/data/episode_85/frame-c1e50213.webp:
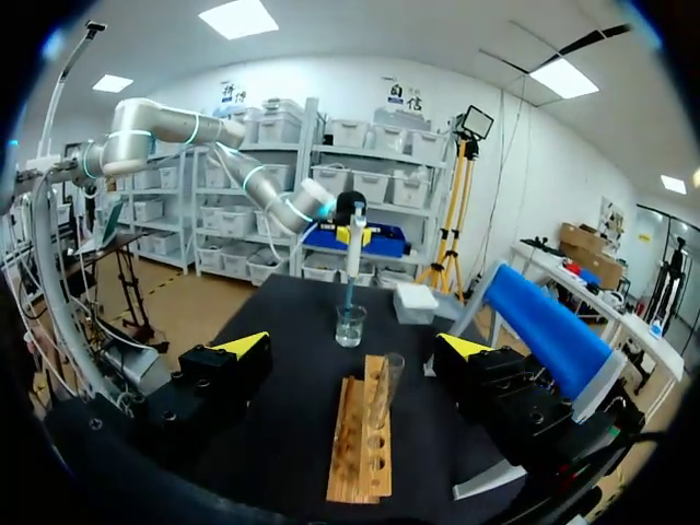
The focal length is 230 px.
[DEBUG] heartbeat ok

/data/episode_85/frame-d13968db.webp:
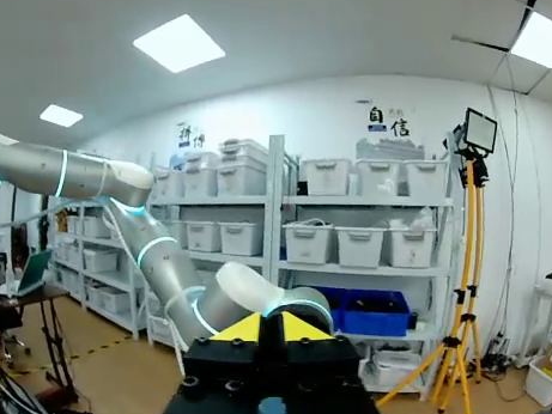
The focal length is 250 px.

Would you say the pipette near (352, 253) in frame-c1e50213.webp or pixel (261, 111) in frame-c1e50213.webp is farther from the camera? Probably pixel (261, 111) in frame-c1e50213.webp.
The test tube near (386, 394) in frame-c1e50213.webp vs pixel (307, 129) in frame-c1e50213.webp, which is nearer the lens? The test tube near (386, 394) in frame-c1e50213.webp, by the look of it.
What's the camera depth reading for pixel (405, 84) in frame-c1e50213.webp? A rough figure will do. Looks like 1.9 metres.
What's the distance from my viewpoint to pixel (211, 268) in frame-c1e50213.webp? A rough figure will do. Close to 2.1 metres.
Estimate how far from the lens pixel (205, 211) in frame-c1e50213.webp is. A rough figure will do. Depth: 1.9 metres.
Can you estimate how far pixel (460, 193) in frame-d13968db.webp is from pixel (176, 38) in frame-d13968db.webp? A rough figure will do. My estimate is 2.3 metres.
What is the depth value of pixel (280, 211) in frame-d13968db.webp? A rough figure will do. Pixel (280, 211) in frame-d13968db.webp sits about 1.6 metres away.
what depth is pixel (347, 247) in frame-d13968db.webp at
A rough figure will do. Maybe 1.4 metres.
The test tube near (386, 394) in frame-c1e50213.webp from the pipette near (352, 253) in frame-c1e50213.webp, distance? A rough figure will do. Around 0.3 metres, point to point.
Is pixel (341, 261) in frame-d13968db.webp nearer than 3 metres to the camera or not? yes
